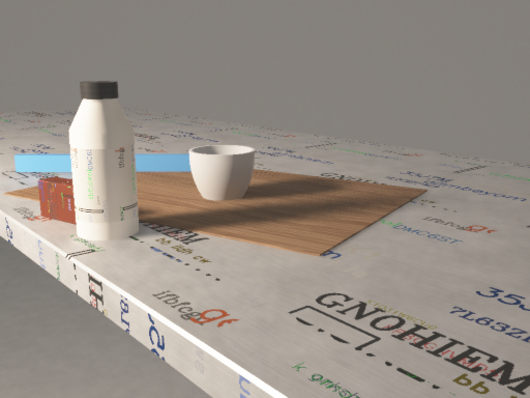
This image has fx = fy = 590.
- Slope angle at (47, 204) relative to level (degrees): 90°
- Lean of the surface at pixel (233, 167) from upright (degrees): 6°
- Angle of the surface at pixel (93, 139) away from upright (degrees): 0°
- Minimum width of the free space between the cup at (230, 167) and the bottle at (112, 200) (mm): 94 millimeters
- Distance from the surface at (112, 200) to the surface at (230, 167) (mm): 147 millimeters
